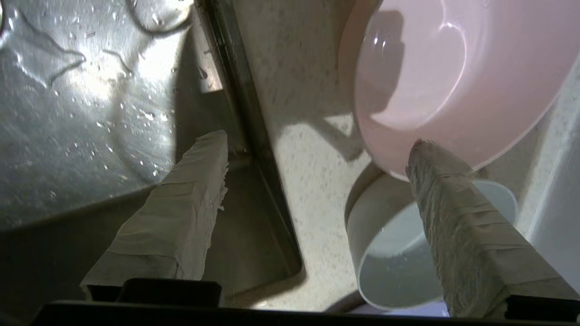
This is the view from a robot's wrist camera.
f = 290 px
### Is the pink bowl at (x=435, y=77) out past 9 cm from the camera?
yes

### Is the point at (x=387, y=120) out past 28 cm from the camera?
no

### Is the point at (x=45, y=141) out past 50 cm from the camera?
no

